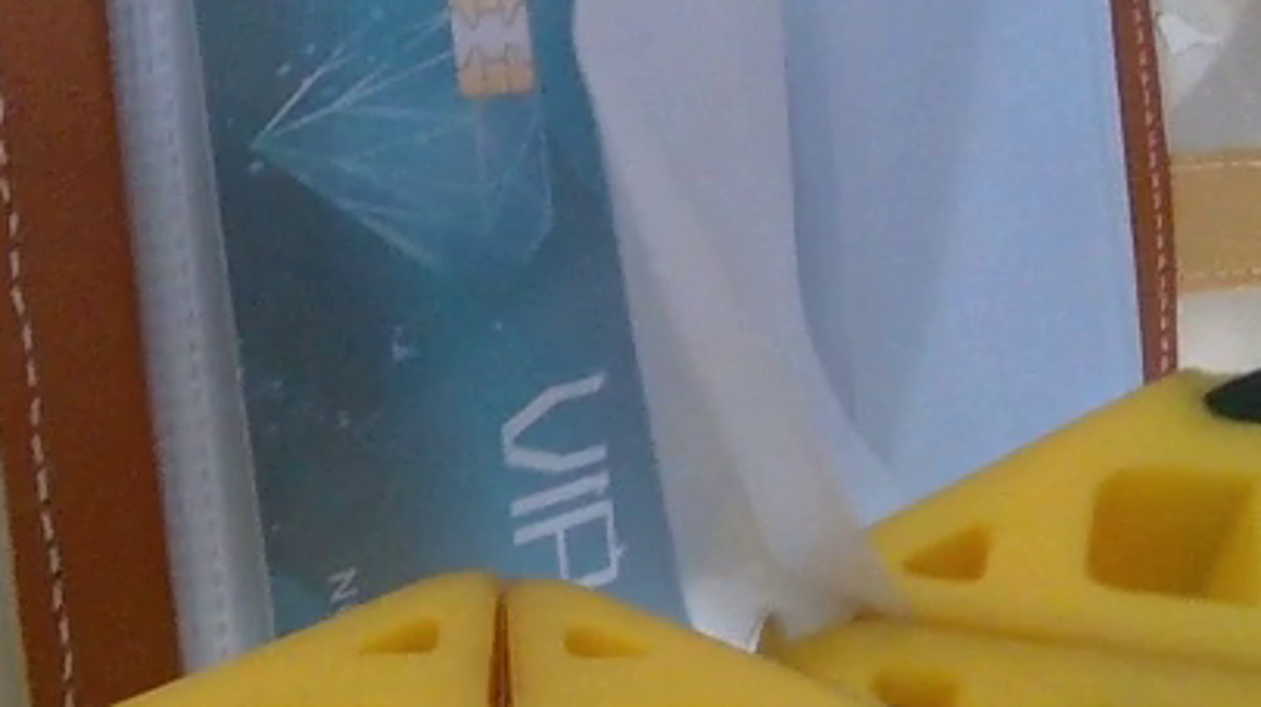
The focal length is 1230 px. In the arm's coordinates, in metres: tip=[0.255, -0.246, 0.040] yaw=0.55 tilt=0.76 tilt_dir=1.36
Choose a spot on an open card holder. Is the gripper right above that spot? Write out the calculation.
Open card holder: at (48, 244)
Going straight down, the gripper lands at: (398, 589)
Offset right in the picture ≈ -0.030 m
Offset up in the picture ≈ 0.030 m
Picture right, in the arm's axes = (cos(yaw), sin(yaw)) = (cos(0.55), sin(0.55)) = (0.853, 0.523)
Picture up, in the arm's axes = (-sin(yaw), cos(yaw)) = (-0.523, 0.853)
Move = offset right * picture right + offset up * picture up = -0.030 * (0.853, 0.523) + 0.030 * (-0.523, 0.853) = (-0.041, 0.010) m
Target = tip + move = (0.255, -0.246) + (-0.041, 0.010) = (0.214, -0.236) m
Length of the move = sqrt((-0.041)^2 + 0.010^2) = 0.042 m
Lined up (within 0.02 m)? 0.042 >= 0.02, so no
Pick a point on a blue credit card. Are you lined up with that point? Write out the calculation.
Blue credit card: at (409, 275)
Going straight down, the gripper lands at: (398, 589)
Offset right in the picture ≈ 0.000 m
Offset up in the picture ≈ 0.027 m
Picture right, in the arm's axes = (cos(yaw), sin(yaw)) = (cos(0.55), sin(0.55)) = (0.853, 0.523)
Picture up, in the arm's axes = (-sin(yaw), cos(yaw)) = (-0.523, 0.853)
Move = offset right * picture right + offset up * picture up = 0.000 * (0.853, 0.523) + 0.027 * (-0.523, 0.853) = (-0.014, 0.023) m
Target = tip + move = (0.255, -0.246) + (-0.014, 0.023) = (0.241, -0.223) m
Length of the move = sqrt((-0.014)^2 + 0.023^2) = 0.027 m
Lined up (within 0.02 m)? 0.027 >= 0.02, so no
